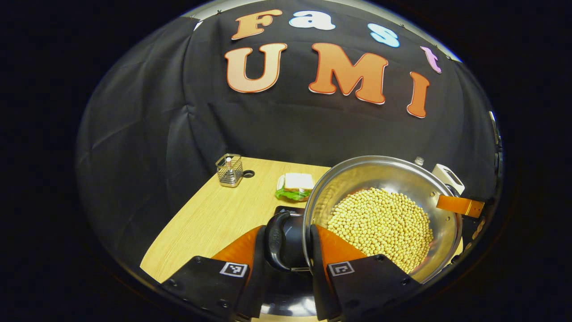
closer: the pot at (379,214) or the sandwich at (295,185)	The pot
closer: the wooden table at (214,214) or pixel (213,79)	The wooden table at (214,214)
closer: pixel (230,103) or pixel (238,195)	Pixel (238,195)
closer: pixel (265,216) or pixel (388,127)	Pixel (265,216)
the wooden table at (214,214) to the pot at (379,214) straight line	0.416 m
